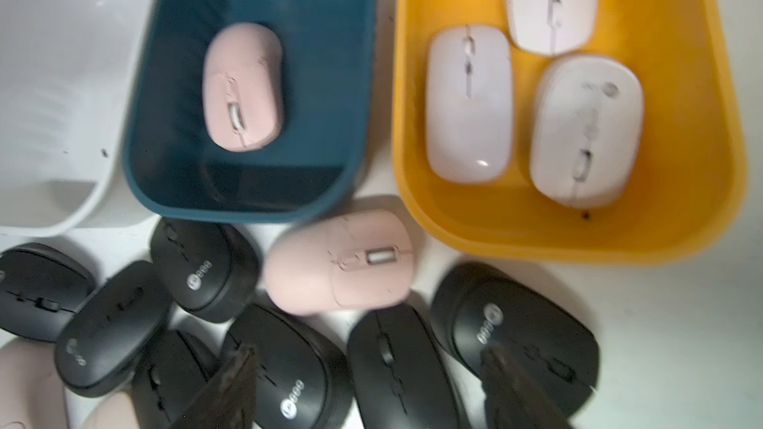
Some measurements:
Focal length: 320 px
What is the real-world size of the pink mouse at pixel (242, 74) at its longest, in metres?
0.101 metres
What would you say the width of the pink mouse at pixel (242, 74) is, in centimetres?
5.8 centimetres
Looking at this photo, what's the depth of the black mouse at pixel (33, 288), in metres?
0.250 metres
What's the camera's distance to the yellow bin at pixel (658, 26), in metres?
0.198 metres
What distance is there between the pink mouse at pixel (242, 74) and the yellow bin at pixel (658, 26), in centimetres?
27.8 centimetres
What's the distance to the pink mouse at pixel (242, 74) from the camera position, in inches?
9.6 inches
